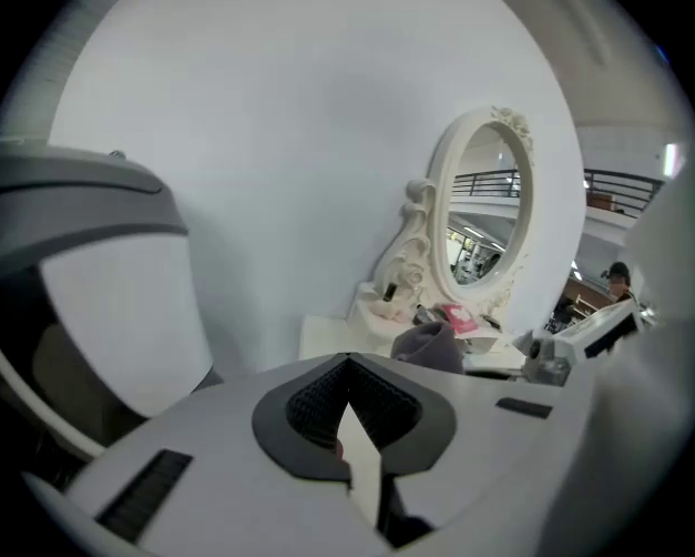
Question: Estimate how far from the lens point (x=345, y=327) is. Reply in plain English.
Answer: The image puts point (x=345, y=327) at a depth of 45.9cm.

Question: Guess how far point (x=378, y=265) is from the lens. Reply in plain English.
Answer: Point (x=378, y=265) sits 43.5cm from the camera.

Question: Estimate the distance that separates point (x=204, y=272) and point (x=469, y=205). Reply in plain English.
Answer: The estimated distance from point (x=469, y=205) to point (x=204, y=272) is 557.2cm.

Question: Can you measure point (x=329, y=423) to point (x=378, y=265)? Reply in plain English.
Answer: Between point (x=329, y=423) and point (x=378, y=265), the distance is 38.4cm.

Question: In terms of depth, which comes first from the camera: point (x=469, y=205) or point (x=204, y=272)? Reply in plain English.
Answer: Of the two, point (x=469, y=205) and point (x=204, y=272), the one nearest the camera is point (x=204, y=272).

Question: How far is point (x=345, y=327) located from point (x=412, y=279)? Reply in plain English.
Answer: Taking depth into account, point (x=345, y=327) and point (x=412, y=279) are 22.6cm apart.

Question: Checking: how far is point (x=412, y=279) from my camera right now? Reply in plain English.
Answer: Point (x=412, y=279) lies at roughly 41.3cm from the camera.

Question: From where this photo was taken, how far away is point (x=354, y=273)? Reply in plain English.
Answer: The z-distance from the camera to point (x=354, y=273) is 44.5cm.

